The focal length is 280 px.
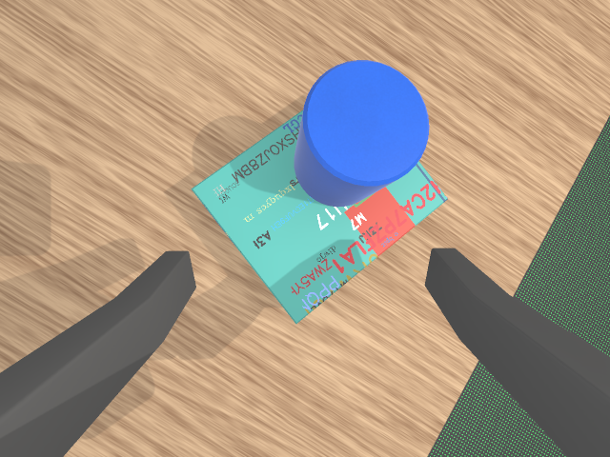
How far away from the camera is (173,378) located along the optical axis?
0.572 feet

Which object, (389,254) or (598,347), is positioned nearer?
(389,254)

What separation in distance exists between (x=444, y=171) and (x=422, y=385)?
0.15m

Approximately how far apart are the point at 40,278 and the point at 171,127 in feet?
0.40

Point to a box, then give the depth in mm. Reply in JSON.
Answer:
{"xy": [305, 228], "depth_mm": 149}

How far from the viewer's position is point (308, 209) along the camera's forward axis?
5.88 inches

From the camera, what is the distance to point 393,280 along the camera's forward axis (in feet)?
0.63

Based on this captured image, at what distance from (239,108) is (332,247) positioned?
11.7cm

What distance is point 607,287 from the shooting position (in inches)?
46.94

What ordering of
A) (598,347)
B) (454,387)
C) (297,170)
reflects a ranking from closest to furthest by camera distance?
(297,170) → (454,387) → (598,347)

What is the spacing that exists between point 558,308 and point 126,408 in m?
1.54

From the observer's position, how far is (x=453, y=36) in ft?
0.69

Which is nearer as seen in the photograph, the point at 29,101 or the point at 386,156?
the point at 386,156

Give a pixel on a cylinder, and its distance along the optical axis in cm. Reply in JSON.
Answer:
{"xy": [358, 132], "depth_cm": 10.0}

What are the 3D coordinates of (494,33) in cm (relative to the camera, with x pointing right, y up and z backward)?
(14.5, 14.9, -21.5)

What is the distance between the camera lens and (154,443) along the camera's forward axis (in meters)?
0.17

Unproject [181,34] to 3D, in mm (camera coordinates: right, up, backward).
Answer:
(-84, 131, -190)

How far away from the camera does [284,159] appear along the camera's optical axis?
0.492 feet

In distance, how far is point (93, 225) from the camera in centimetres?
17.6
